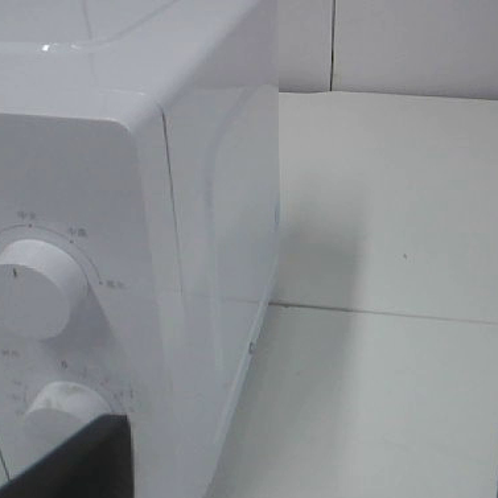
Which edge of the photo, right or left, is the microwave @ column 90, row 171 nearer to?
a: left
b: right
a: left
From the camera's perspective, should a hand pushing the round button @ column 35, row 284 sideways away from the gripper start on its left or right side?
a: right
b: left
a: right
